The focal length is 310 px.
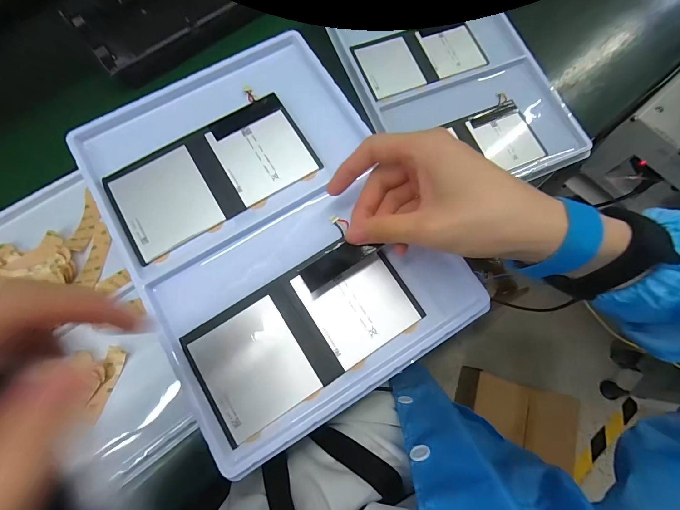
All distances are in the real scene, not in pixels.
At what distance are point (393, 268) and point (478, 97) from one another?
0.316 metres

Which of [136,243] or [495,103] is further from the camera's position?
[495,103]

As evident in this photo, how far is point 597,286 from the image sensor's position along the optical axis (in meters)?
0.200

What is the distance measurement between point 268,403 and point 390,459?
0.691 feet

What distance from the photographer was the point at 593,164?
1.858 feet

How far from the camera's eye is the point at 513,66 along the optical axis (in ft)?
1.418

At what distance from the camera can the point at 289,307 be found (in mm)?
249

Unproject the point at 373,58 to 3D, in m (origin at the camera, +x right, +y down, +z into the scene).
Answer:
(0.046, -0.273, 0.429)

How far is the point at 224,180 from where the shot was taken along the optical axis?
27.5 centimetres

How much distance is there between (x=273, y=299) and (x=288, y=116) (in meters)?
0.173

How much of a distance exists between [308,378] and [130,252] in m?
0.177

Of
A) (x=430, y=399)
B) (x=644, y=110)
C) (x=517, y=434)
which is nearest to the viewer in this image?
(x=430, y=399)

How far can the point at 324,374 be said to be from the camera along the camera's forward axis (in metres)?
0.237

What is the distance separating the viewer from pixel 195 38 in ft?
1.417

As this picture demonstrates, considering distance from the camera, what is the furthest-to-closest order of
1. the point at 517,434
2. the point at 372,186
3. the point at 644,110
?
the point at 517,434, the point at 644,110, the point at 372,186

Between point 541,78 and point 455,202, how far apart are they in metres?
0.386

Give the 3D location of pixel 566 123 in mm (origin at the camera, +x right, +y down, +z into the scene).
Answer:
(300, -174, 411)

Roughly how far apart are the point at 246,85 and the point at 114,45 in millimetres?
266

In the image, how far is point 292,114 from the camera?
29.5 centimetres

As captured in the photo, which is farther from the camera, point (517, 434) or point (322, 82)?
point (517, 434)

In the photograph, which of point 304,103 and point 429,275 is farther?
point 304,103

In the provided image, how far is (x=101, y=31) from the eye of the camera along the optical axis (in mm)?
419

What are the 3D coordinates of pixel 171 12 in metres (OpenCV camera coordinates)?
(-0.235, -0.340, 0.433)
